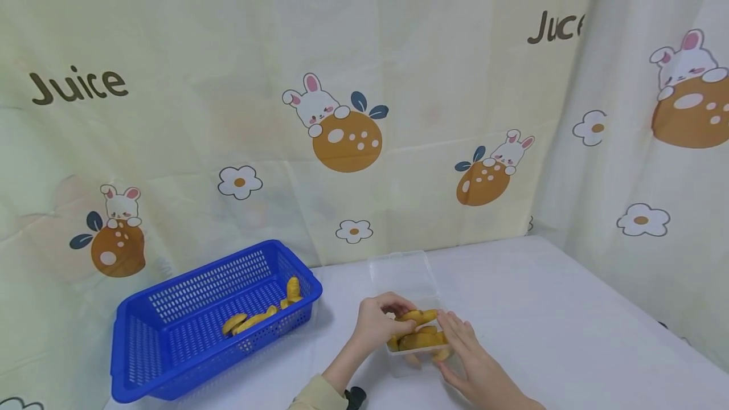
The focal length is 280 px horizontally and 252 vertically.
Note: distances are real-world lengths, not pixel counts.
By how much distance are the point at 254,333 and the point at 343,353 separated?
0.181m

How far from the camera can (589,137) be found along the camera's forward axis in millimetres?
666

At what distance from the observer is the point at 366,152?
555mm

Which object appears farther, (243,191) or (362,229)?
(362,229)

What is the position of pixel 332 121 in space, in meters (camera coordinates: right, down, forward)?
(-0.036, -0.170, 0.514)

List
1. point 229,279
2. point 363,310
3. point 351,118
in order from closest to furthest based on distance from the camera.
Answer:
point 363,310 < point 351,118 < point 229,279

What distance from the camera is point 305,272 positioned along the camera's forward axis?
1.965ft

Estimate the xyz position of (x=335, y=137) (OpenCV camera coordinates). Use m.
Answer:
(-0.032, -0.142, 0.529)

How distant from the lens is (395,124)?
53.2 cm

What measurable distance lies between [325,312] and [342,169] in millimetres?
354

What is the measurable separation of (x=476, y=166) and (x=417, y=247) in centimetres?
27.9

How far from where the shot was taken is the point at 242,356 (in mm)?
519

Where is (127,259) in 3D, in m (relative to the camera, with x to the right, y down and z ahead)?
(-0.466, 0.126, 0.579)

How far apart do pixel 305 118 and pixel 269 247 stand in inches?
15.23

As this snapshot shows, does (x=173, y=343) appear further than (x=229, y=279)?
No

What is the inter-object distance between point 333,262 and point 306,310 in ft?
0.719

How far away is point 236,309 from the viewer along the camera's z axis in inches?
25.36

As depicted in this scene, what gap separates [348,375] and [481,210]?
518 mm

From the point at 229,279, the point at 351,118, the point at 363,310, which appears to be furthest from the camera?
the point at 229,279

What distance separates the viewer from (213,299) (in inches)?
26.37

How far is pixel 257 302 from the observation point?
0.660 m

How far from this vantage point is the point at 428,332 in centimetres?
49.1

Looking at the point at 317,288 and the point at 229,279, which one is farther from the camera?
the point at 229,279
